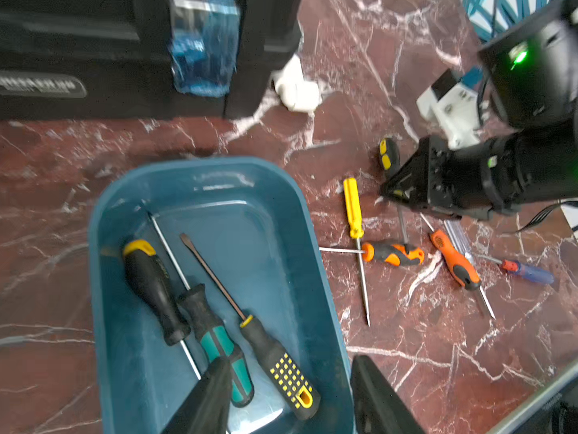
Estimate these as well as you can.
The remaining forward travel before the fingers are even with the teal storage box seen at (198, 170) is 6 inches.
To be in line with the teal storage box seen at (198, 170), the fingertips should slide 3 inches left.
